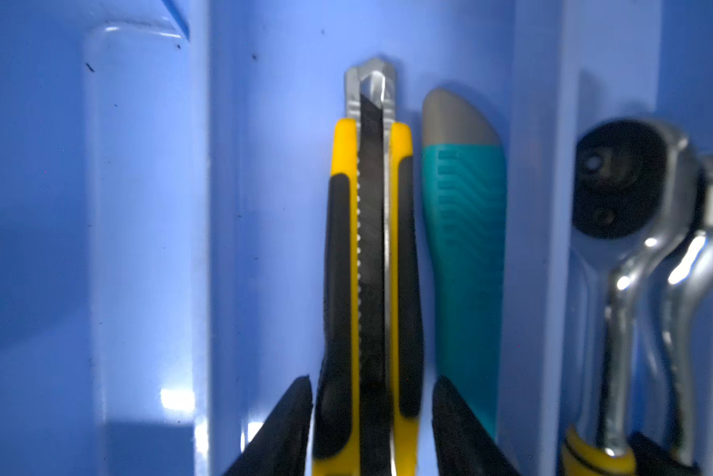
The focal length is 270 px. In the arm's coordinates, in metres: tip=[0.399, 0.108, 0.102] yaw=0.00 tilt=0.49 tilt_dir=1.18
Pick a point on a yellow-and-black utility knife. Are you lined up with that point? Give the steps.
Yellow-and-black utility knife: at (369, 389)
Where the gripper would land: (370, 392)
Offset right in the image ≈ 0.000 m
Offset up in the image ≈ 0.001 m
Image right, in the arm's axes = (cos(yaw), sin(yaw)) = (cos(0.00), sin(0.00)) = (1.000, 0.000)
Image up, in the arm's axes = (-sin(yaw), cos(yaw)) = (0.000, 1.000)
Move = offset right × image right + offset up × image up = 0.000 × (1.000, 0.000) + 0.001 × (0.000, 1.000) = (0.000, 0.001) m
Target = tip + move = (0.399, 0.108) + (0.000, 0.001) = (0.399, 0.109) m
Distance to move = √(0.000² + 0.001²) = 0.001 m
Lined up (within 0.02 m)? 0.001 < 0.02, so yes
